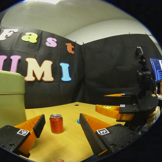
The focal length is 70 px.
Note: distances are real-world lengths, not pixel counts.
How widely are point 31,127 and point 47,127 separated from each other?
29.9cm

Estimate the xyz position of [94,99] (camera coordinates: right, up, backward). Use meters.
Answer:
(0.213, -0.297, -1.016)

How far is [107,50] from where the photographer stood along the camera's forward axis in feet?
3.19

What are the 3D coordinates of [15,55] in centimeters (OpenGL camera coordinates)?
(-62.0, 30.7, -45.6)

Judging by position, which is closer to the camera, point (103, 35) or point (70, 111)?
point (70, 111)

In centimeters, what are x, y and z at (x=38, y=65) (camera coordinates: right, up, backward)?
(-43.8, 20.3, -65.7)

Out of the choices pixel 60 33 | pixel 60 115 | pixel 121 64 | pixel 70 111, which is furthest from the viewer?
pixel 60 33

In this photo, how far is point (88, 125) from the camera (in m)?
0.09

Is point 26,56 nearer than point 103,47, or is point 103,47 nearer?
point 26,56

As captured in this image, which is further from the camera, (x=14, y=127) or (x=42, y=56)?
(x=42, y=56)

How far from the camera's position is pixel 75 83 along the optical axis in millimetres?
1012

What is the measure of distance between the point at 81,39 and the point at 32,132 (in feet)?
6.44

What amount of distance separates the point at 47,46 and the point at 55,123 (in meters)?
0.99

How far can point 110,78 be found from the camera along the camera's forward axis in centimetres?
91.3

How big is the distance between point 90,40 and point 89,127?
5.679 ft

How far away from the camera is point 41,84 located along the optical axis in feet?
2.13

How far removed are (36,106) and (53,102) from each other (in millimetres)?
202

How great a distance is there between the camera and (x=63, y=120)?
373mm

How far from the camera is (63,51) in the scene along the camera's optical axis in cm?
98.4

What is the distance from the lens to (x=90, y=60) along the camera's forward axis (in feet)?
3.66

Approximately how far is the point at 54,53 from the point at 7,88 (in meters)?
0.89

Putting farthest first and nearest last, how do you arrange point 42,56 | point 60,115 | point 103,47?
point 103,47
point 42,56
point 60,115

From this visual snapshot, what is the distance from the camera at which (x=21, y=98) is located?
12.6cm
